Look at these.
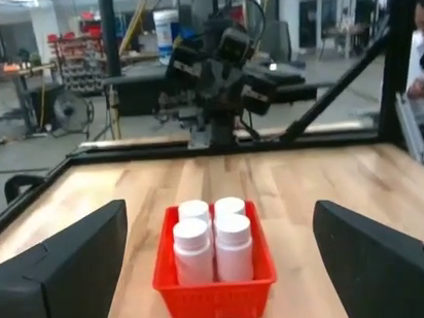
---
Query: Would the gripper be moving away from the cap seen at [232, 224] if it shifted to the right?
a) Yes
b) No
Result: b
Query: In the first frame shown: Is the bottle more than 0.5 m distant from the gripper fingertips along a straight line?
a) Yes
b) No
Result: b
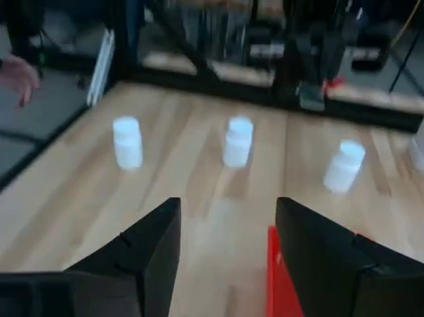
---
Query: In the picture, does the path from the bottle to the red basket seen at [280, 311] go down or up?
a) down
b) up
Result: a
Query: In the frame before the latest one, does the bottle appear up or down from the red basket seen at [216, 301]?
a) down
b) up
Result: b
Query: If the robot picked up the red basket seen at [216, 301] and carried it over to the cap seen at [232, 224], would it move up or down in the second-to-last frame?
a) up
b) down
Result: a
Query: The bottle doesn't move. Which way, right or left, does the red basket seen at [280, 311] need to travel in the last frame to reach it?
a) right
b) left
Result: b
